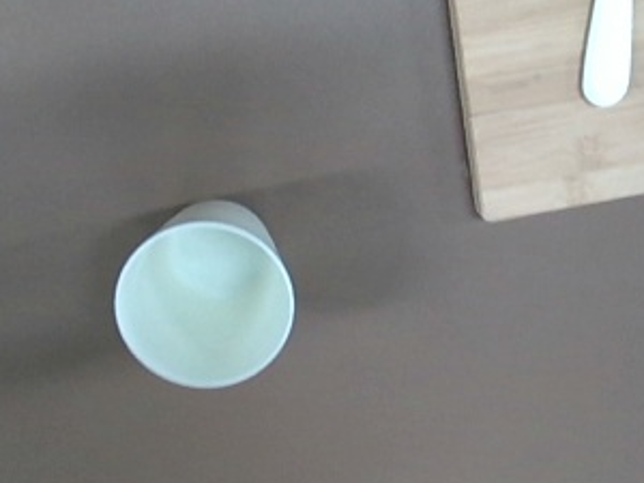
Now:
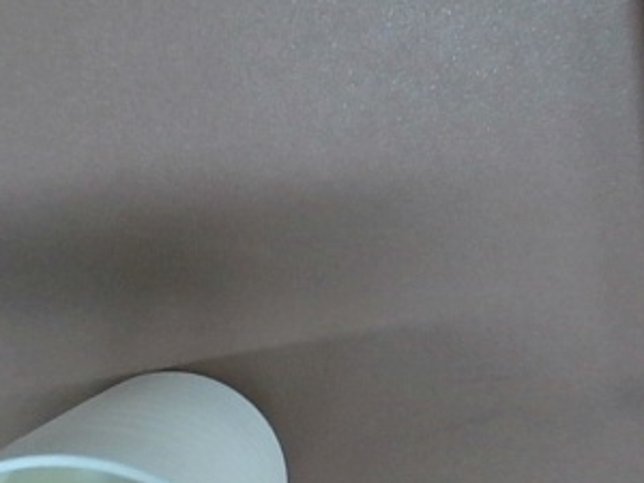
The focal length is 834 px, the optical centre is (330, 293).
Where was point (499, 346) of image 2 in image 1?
[379, 189]
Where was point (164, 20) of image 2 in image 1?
[207, 29]
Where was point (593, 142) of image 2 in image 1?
[424, 85]
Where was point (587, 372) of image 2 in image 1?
[425, 201]
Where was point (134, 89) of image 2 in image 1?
[193, 64]
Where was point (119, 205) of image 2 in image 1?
[187, 122]
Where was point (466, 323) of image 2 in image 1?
[363, 177]
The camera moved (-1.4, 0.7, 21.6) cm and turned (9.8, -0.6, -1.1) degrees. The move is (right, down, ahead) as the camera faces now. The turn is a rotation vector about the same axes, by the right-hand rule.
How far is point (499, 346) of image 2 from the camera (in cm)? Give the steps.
Match in image 1: (379, 189)
Lens distortion: small
With the camera's turn undone = (379, 189) rotated by (-9.8, 0.6, 1.1) degrees = (388, 333)
Shift in x = 388 − 499 = -111 px
Pixels from centre = 388 − 330 = 58 px
Depth = (focal length × move right − pixels from centre × move ahead) ÷ shift = (834 × (-1.4) − 58 × 21.6) ÷ (-111) = (-1167.6 − 1252.8) ÷ (-111) = -2420.4 ÷ (-111) = 21.8 cm
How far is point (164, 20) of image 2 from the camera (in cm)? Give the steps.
Match in image 1: (207, 29)
Lens distortion: small
With the camera's turn undone = (207, 29) rotated by (-9.8, 0.6, 1.1) degrees = (224, 177)
Shift in y = 177 − 20 = 157 px
Pixels from centre = 177 − 293 = -116 px
Depth = (focal length × move down − pixels from centre × move ahead) ÷ shift = (834 × 0.7 − (-116) × 21.6) ÷ 157 = (583.8 − (-2505.6)) ÷ 157 = 3089.4 ÷ 157 = 19.7 cm
